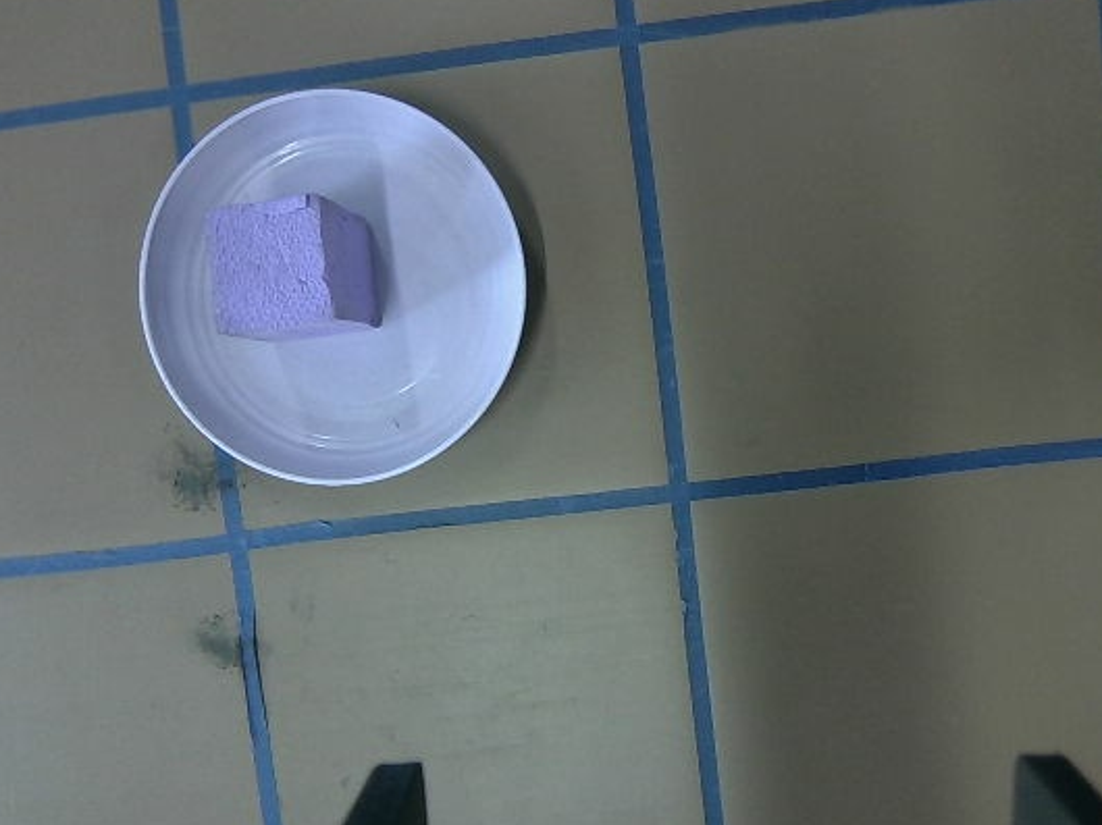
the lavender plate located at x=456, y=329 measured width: 19.9 centimeters
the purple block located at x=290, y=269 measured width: 8.1 centimeters
